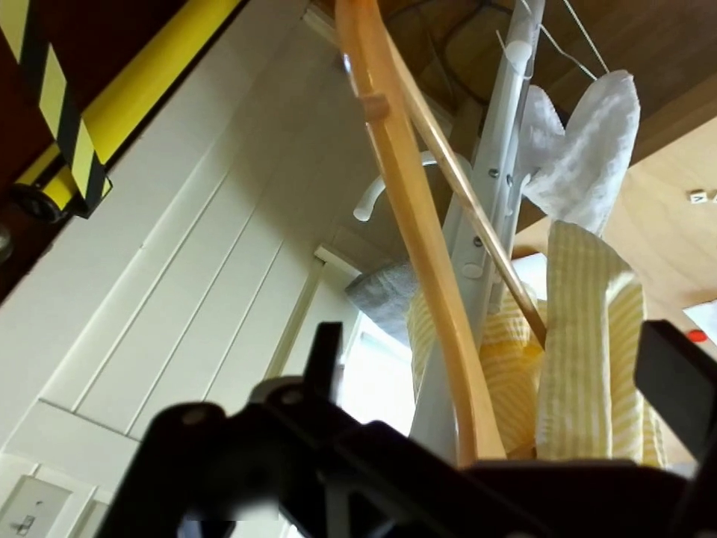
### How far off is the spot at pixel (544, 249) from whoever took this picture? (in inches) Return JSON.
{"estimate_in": 35.9}

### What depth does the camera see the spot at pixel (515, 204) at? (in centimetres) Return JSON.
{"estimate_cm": 51.1}

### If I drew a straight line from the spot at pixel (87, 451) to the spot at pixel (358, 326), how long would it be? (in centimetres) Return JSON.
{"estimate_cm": 54.4}

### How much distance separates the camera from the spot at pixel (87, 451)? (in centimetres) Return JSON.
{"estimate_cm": 81.5}

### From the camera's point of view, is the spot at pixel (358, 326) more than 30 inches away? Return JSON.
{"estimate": true}

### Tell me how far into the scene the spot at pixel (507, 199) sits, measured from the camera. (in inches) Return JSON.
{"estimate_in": 19.7}

